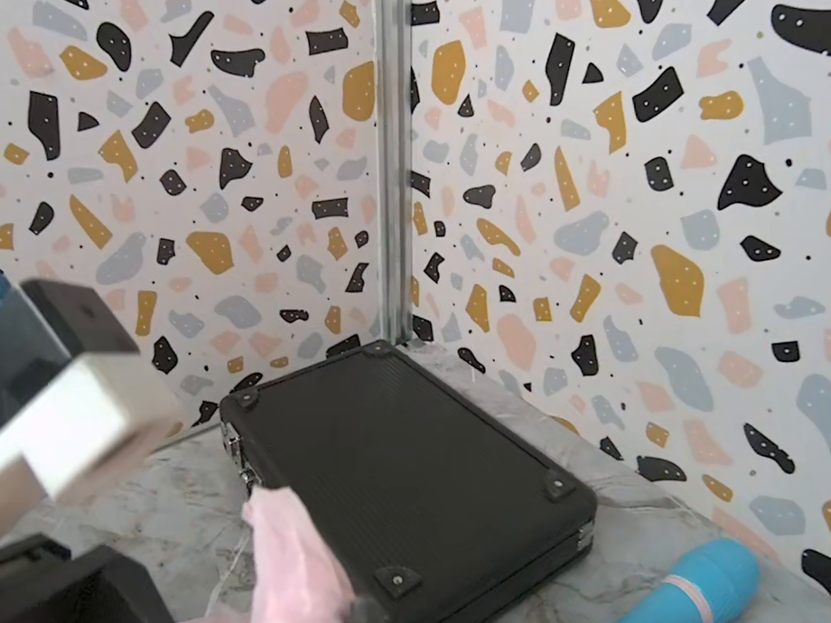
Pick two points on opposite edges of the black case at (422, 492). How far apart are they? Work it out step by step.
True size ≈ 28.9 cm
Edges: (313, 364), (515, 600)
Size in pixels = √((515 - 313)² + (600 - 364)²) = 311 px
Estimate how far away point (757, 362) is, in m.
0.477
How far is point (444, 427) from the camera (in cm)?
55.0
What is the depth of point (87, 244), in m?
0.624
